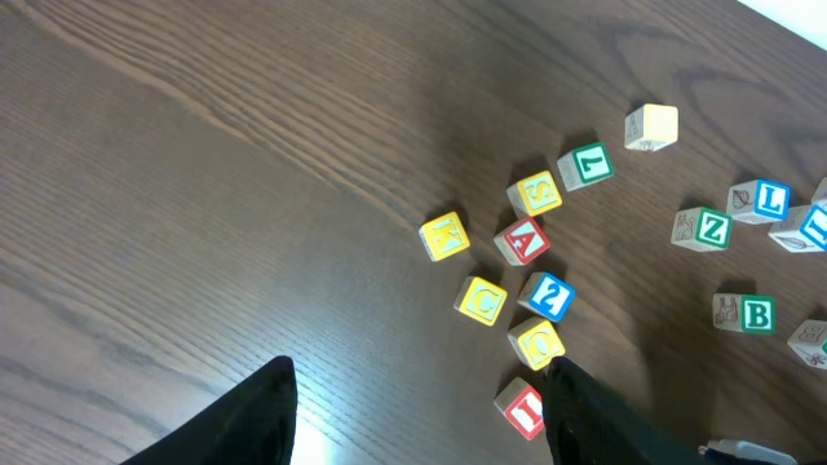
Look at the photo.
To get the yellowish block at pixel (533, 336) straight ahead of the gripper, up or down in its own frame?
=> down
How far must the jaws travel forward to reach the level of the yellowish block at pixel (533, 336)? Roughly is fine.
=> 187 mm
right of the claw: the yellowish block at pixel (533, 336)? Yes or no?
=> yes
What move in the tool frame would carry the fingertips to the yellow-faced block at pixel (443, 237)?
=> right 22 mm, down 75 mm, forward 223 mm
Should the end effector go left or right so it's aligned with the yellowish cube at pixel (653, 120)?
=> right
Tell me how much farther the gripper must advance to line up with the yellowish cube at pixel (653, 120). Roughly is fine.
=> 287 mm
